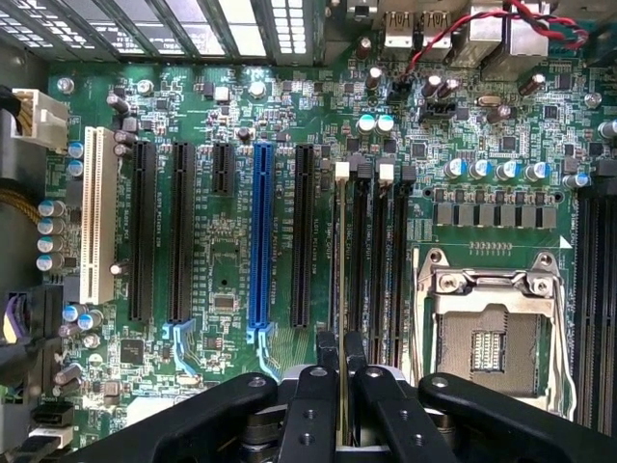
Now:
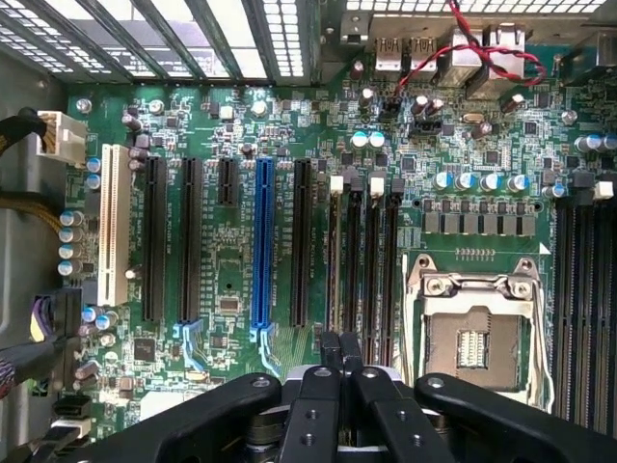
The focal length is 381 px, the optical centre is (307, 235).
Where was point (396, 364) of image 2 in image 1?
[405, 366]
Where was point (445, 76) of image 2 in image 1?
[460, 54]
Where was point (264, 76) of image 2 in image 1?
[263, 54]
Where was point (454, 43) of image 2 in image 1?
[472, 14]
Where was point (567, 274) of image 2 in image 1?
[590, 270]
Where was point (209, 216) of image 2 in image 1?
[203, 206]
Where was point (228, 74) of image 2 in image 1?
[223, 52]
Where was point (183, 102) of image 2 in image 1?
[174, 83]
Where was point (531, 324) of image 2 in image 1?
[552, 324]
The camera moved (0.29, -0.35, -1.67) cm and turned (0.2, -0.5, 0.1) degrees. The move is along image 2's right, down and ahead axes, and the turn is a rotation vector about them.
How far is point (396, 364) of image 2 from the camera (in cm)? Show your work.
Match in image 1: (405, 366)
Lens distortion: small
Corrected for the turn = (405, 366) rotated by (-0.2, 0.5, -0.1) degrees = (409, 368)
Shift in x = 409 − 396 = 13 px
Pixels from centre = 409 − 307 = 102 px
Depth = (focal length × move right − pixels from centre × move ahead) ÷ shift = (381 × 0.29 − 102 × (-1.67)) ÷ 13 = (110.49 − (-170.34)) ÷ 13 = 280.83 ÷ 13 = 21.6 cm
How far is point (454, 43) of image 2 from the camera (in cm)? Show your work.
Match in image 1: (472, 14)
Lens distortion: small
Corrected for the turn = (472, 14) rotated by (-0.2, 0.5, -0.1) degrees = (475, 15)
Shift in y = 15 − 43 = -28 px
Pixels from centre = 15 − 235 = -220 px
Depth = (focal length × move down − pixels from centre × move ahead) ÷ shift = (381 × (-0.35) − (-220) × (-1.67)) ÷ (-28) = (-133.35 − 367.4) ÷ (-28) = -500.75 ÷ (-28) = 17.9 cm
